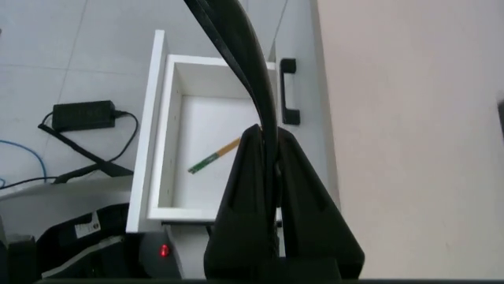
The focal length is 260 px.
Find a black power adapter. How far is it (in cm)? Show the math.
Pixel: (81, 115)
Endpoints: (52, 118), (114, 113)
Apparent size = sqrt((114 - 52)^2 + (118 - 113)^2) = 62 px
Real size ≈ 22.5 cm
Distance = focal length * real size / apparent size = 260 * 22.5 / 62 = 94.4 cm
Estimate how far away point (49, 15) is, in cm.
112.4
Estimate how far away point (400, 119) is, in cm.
21.1
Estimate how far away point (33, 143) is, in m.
0.95
